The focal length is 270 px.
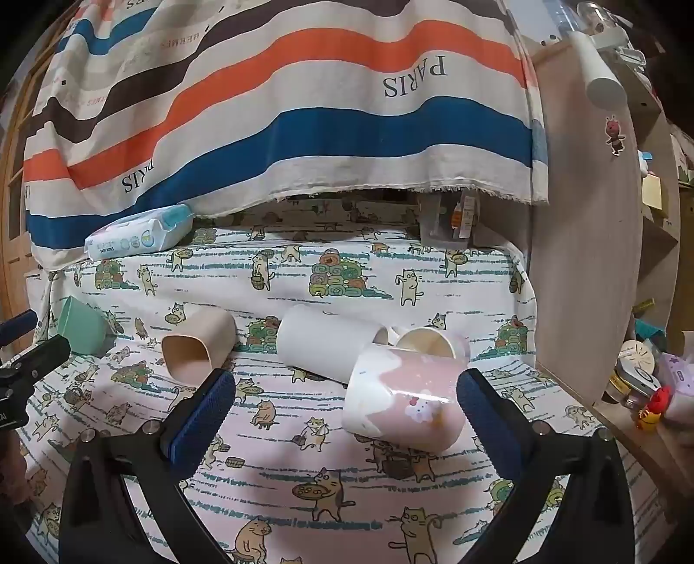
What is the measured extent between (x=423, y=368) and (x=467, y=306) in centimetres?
22.6

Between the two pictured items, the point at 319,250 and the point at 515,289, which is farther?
the point at 515,289

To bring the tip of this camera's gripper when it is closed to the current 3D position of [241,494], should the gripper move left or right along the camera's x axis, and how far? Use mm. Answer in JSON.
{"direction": "left", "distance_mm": 81}

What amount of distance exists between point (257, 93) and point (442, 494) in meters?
0.504

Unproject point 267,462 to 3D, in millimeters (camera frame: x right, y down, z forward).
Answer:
(-67, 142, 183)

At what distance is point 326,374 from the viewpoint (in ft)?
0.970

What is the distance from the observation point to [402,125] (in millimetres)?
315

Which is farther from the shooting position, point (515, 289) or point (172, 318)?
point (515, 289)

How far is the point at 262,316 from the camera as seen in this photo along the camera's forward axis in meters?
0.364

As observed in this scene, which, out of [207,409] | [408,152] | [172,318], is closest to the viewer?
[207,409]

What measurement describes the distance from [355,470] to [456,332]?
0.271 metres

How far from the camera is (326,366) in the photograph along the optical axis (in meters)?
0.288

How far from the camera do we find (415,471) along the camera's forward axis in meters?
0.179

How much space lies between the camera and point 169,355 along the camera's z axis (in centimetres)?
27.5

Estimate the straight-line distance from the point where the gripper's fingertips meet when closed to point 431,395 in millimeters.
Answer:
84

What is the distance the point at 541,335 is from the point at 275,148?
1.509 feet

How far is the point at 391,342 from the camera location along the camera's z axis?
1.056 feet

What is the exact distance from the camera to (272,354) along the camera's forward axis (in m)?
0.362

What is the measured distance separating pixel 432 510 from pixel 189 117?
576 mm

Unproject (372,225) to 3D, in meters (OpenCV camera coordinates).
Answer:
(0.044, -0.117, 0.452)

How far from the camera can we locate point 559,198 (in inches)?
10.59

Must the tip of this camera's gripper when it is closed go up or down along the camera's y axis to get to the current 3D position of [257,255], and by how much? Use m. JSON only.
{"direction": "up", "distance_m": 0.086}

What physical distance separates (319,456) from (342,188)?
296 mm

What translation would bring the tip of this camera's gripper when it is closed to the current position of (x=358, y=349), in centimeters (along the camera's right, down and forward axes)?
(1.0, 2.2, 14.0)

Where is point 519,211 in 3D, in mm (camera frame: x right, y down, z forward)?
(288, -136, 365)

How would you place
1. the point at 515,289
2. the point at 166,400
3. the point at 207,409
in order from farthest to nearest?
the point at 515,289, the point at 166,400, the point at 207,409
